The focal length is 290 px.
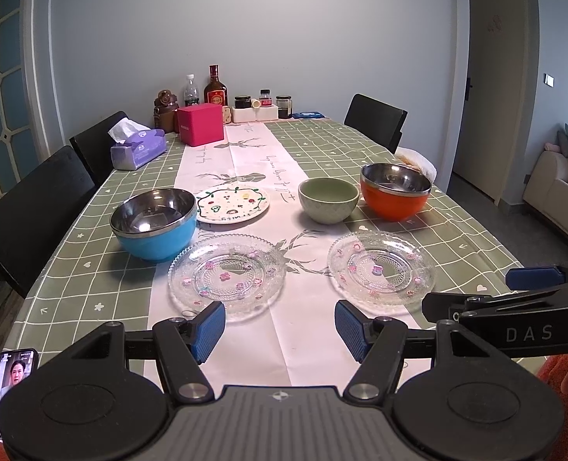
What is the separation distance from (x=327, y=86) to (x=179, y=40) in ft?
2.28

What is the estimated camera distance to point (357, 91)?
1260mm

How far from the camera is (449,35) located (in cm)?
114.1

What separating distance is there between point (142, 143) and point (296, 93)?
0.77 m

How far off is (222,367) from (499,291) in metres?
0.38

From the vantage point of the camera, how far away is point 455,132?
1454 millimetres

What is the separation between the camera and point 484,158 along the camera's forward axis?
7.365ft

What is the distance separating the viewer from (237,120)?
3.700ft

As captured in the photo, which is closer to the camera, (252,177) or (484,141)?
(252,177)

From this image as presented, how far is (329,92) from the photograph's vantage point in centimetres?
123.8

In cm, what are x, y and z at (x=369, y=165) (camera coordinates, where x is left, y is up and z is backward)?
(-15.6, 12.0, -50.6)

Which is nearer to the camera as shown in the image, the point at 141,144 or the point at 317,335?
the point at 317,335

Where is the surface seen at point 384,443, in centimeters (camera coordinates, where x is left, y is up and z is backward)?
(-1.9, -4.0, -4.1)

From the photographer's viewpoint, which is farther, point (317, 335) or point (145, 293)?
point (145, 293)

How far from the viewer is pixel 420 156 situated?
4.026ft

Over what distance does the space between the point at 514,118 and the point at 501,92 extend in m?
0.28

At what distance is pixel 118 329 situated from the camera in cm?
8.3

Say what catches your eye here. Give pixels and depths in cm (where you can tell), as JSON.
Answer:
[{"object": "table", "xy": [473, 227], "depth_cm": 46.4}, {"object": "orange bowl", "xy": [395, 192], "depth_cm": 42.4}, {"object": "white painted plate", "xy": [233, 204], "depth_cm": 51.7}, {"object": "green ceramic bowl", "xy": [328, 200]}, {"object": "blue bowl", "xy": [154, 223]}, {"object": "phone", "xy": [14, 370]}]
